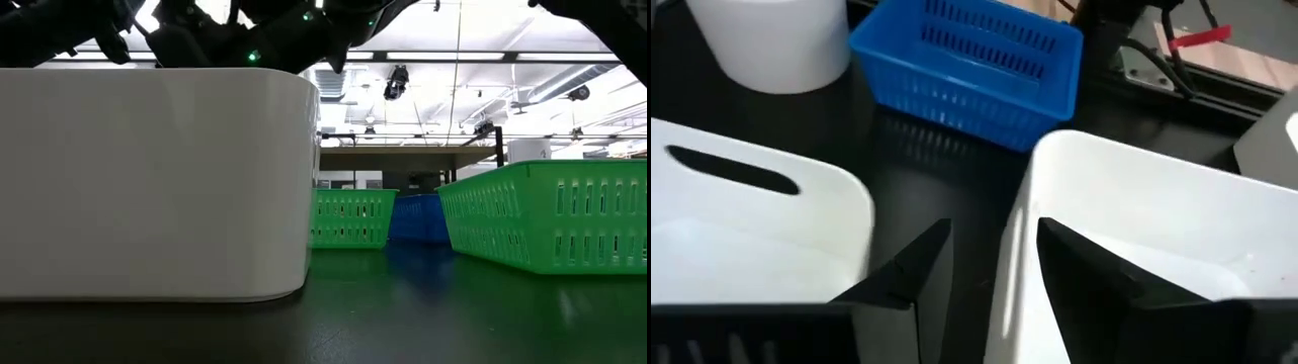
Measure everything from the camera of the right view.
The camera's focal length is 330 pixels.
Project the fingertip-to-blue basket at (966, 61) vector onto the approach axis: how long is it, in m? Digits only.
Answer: 0.234
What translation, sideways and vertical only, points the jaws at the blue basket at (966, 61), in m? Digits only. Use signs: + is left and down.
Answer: +0.017, -0.054
